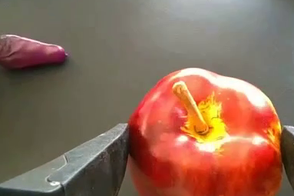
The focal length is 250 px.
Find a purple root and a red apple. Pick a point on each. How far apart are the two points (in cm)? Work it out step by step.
Purple root: pixel (26, 51), depth ~ 19.6 cm
Red apple: pixel (204, 146), depth ~ 9.2 cm
Difference across the image ~ 14.3 cm
Depth difference = 19.6 - 9.2 = 10.4 cm
Distance = sqrt(difference across the image**2 + depth difference**2) = sqrt(14.3**2 + 10.4**2) = 17.7 cm
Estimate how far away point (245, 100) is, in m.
0.101
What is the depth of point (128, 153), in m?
0.105
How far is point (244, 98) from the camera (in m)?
0.101
